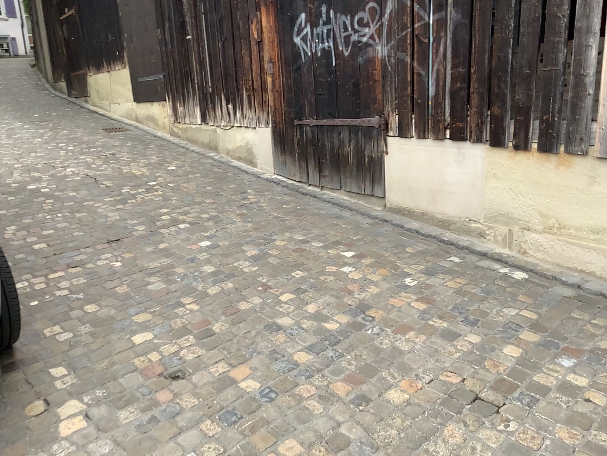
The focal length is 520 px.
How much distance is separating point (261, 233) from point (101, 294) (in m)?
1.40

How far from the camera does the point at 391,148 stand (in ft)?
14.1

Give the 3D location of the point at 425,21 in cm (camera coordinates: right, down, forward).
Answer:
(87, -148, 372)

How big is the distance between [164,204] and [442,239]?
2.61 metres

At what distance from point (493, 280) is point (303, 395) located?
1630mm

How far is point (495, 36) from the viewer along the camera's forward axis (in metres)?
3.32

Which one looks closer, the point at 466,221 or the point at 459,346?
the point at 459,346

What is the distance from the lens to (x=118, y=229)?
4351mm

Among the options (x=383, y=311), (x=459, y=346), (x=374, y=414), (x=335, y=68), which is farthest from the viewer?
(x=335, y=68)

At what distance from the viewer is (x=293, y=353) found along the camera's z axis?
2.56 m

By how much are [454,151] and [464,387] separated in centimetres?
202

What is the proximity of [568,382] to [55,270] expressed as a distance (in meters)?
3.16

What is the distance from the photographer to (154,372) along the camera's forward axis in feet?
7.97

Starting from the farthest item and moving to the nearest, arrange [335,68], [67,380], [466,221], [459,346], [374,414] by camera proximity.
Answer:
1. [335,68]
2. [466,221]
3. [459,346]
4. [67,380]
5. [374,414]

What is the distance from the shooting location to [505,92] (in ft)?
11.1

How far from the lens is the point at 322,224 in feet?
14.4

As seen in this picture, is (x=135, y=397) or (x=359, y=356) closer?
(x=135, y=397)

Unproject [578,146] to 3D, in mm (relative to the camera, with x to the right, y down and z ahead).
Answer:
(1625, -482, 3078)

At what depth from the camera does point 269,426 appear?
2068 millimetres

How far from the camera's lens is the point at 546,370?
2.37 meters

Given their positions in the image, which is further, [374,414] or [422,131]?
[422,131]

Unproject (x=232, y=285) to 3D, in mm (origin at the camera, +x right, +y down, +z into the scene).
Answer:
(-453, 366, 3318)

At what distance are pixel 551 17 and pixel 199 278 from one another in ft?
8.77
